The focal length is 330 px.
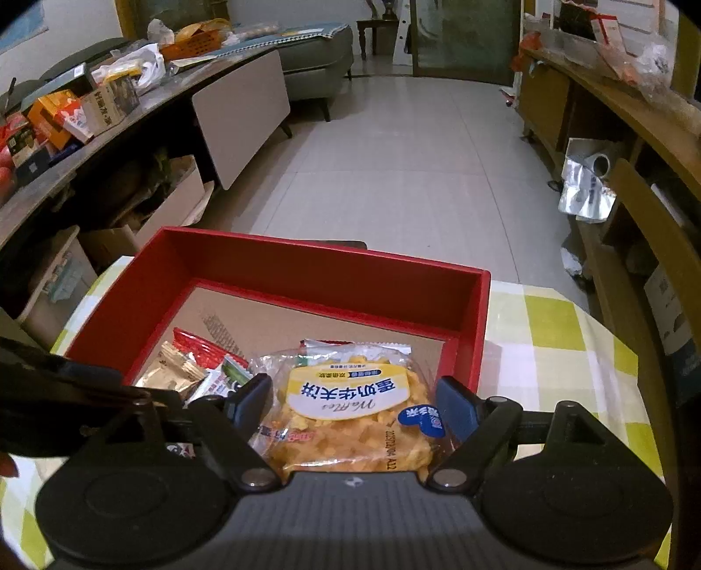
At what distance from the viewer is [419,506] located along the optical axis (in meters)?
0.049

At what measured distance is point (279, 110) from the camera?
1.022 m

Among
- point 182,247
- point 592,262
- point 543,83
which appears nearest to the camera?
point 182,247

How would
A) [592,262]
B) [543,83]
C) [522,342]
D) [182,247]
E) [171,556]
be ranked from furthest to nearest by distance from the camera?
1. [543,83]
2. [592,262]
3. [182,247]
4. [522,342]
5. [171,556]

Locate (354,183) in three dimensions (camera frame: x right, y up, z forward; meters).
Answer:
(0.006, 0.356, 0.917)

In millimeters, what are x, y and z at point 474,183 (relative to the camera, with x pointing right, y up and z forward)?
(360, 355, 871)

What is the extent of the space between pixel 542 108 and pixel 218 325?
1107 millimetres

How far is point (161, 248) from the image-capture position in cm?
27.2

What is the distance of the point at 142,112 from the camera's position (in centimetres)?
44.6

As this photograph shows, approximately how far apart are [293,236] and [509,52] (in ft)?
6.950

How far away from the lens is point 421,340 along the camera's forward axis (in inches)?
9.70

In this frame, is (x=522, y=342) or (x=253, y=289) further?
(x=253, y=289)

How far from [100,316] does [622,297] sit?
0.705m

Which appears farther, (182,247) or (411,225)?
(411,225)

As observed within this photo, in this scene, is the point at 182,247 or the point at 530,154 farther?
the point at 530,154

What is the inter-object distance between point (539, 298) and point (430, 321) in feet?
0.384

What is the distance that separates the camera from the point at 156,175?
0.590m

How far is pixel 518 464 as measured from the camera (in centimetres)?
5.5

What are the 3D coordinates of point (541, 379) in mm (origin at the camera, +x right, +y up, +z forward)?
(145, -57, 216)

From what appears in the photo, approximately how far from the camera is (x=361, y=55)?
7.824 feet

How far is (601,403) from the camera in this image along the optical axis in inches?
7.64

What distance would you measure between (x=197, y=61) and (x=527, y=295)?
130.2cm

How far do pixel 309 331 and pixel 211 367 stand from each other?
0.084 meters
